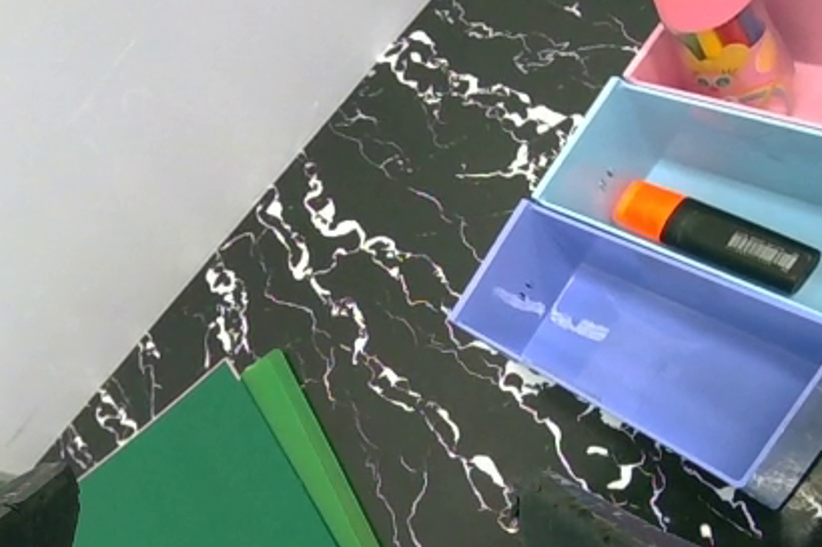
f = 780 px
To bring the tool in line with the blue bin at pixel [702, 361], nudge it right.
To bring the tool in line with the orange-capped black marker at pixel [708, 233], nudge it right.
The approach depth from the fingertips to the blue bin at pixel [702, 361] is about 19cm.
From where the picture was taken, the orange-capped black marker at pixel [708, 233] is about 40cm away.
